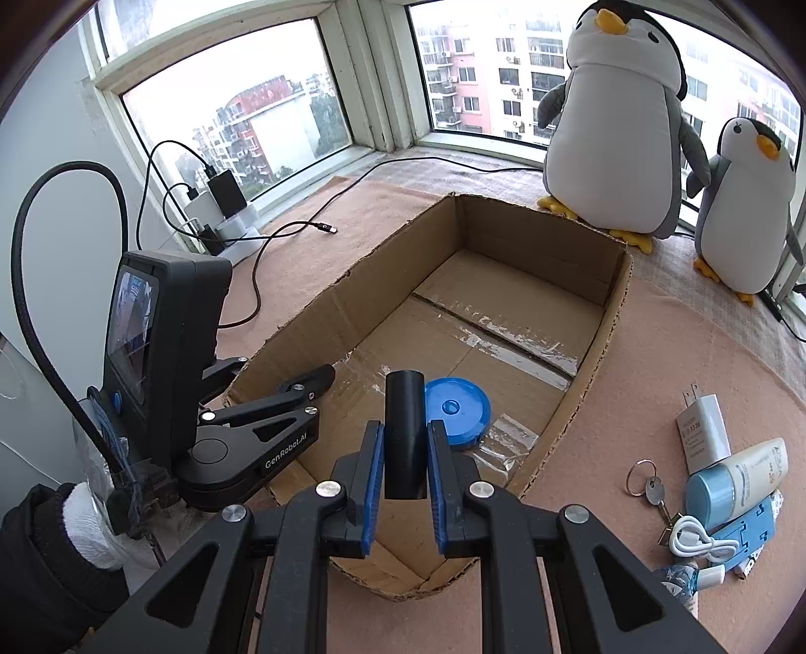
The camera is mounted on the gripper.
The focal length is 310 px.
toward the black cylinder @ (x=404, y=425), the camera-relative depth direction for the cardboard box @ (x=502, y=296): closer
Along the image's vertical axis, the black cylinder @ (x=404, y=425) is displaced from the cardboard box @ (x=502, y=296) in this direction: down.
